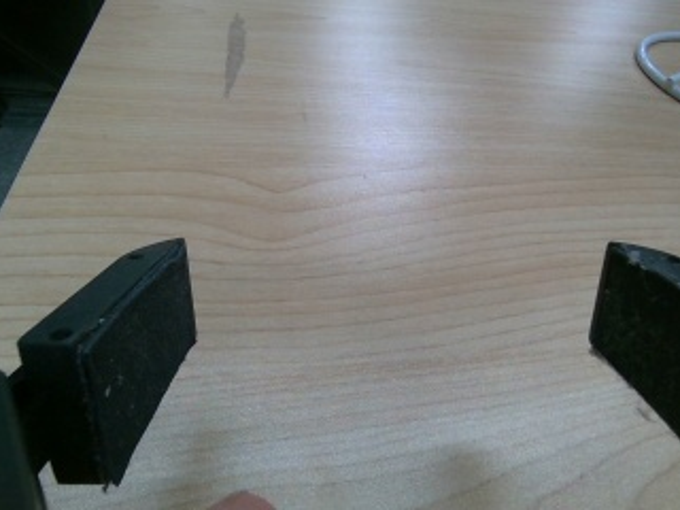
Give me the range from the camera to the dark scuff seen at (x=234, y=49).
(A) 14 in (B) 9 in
B
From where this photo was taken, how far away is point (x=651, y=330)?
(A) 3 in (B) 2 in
A
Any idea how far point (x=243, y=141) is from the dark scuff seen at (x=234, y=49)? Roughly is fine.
3 in
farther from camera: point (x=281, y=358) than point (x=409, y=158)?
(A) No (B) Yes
A
